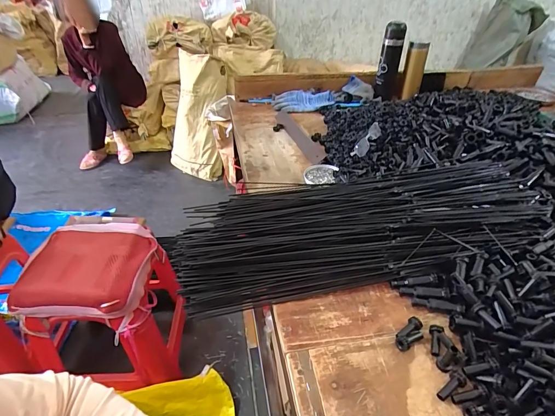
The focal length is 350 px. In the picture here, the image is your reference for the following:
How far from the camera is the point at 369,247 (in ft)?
1.726

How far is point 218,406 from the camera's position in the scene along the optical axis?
1.035 meters

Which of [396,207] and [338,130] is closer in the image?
[396,207]

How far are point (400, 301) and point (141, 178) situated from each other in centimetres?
183.3

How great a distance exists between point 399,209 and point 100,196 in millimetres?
1690

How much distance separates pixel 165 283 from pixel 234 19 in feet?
5.178

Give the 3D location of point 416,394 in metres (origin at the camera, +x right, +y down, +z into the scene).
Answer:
(0.158, 0.212, 0.393)

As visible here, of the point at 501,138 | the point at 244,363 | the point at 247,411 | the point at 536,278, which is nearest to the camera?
the point at 536,278

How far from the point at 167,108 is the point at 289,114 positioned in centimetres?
143.6

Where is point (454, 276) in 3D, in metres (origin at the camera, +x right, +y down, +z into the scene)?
(0.242, 0.094, 0.476)

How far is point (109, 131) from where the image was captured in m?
2.119

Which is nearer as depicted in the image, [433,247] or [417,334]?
[417,334]

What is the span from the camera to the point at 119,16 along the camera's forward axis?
2.349 meters

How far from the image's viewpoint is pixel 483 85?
1.206 meters

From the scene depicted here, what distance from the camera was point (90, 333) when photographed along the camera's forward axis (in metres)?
1.303

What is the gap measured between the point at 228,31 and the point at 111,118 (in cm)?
86.8

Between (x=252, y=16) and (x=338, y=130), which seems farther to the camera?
(x=252, y=16)

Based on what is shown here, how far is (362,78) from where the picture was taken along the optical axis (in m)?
1.132

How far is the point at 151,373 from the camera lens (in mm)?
979

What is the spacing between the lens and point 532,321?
1.342ft

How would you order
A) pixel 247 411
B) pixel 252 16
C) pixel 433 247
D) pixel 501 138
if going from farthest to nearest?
1. pixel 252 16
2. pixel 247 411
3. pixel 501 138
4. pixel 433 247

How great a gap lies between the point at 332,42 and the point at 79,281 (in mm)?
2215

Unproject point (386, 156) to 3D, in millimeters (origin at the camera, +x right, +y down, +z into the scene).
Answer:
(251, -119, 797)
